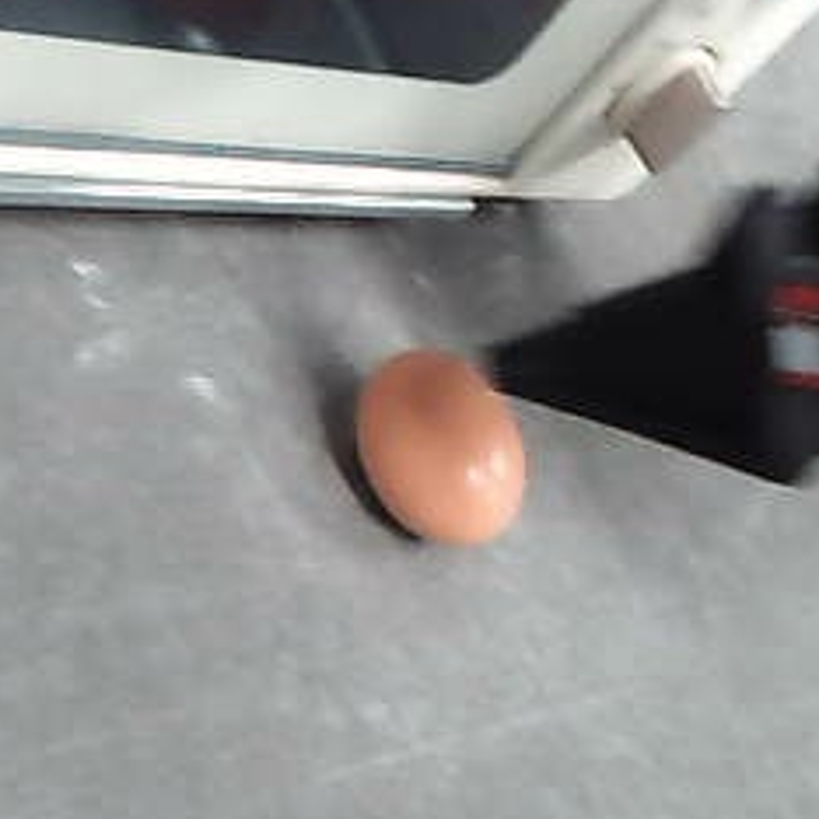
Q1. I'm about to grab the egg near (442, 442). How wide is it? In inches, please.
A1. 1.8

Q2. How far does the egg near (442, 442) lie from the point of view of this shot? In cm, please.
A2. 43.4

